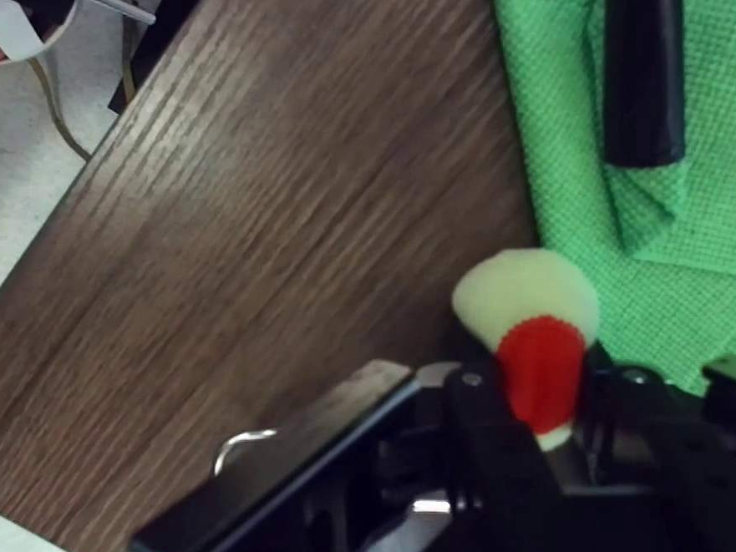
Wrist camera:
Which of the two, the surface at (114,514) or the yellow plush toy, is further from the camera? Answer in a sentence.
It would be the surface at (114,514).

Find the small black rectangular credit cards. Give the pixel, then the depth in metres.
I'd need a view that shows the small black rectangular credit cards, and this one doesn't.

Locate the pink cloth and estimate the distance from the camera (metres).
There isn't a pink cloth in this view.

